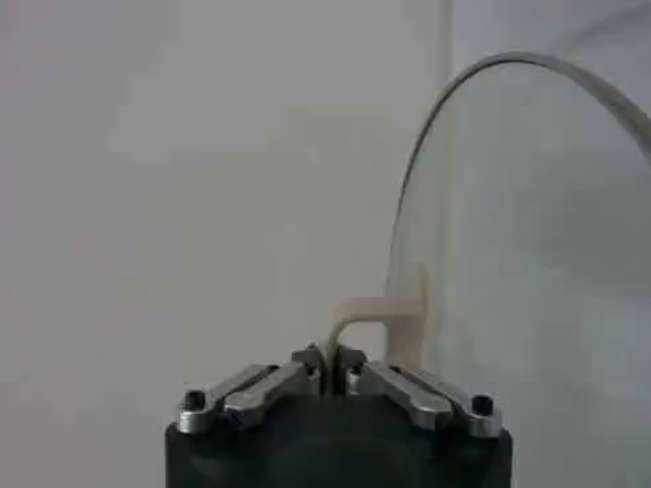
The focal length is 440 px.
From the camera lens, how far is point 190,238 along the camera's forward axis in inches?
16.02

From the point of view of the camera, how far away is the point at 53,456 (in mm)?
458

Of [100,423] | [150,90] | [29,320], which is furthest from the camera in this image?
[100,423]

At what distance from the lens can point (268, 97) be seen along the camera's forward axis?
1.246 feet

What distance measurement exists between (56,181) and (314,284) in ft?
0.840

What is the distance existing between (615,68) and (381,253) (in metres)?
0.247

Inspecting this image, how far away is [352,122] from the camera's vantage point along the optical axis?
395mm

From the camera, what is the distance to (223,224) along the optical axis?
1.337 feet

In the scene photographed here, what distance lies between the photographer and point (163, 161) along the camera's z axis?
38.4 centimetres

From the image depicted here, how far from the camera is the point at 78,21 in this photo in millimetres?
345

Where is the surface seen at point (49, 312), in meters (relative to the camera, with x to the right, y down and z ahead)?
(-0.269, 0.067, 0.411)

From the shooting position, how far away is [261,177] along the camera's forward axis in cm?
39.9

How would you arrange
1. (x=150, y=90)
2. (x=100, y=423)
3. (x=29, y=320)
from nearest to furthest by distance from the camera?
(x=150, y=90), (x=29, y=320), (x=100, y=423)

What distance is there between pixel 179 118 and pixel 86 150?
87mm

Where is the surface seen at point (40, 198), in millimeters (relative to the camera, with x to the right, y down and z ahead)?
(-257, -41, 380)

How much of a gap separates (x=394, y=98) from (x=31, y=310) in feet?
1.307

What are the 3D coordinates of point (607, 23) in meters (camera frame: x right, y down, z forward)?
(0.147, -0.115, 0.234)

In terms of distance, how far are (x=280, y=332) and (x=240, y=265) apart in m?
0.082

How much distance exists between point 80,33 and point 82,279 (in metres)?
0.217

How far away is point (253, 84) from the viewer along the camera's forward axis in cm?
37.5

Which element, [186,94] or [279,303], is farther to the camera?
[279,303]

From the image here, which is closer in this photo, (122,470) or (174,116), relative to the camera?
(174,116)
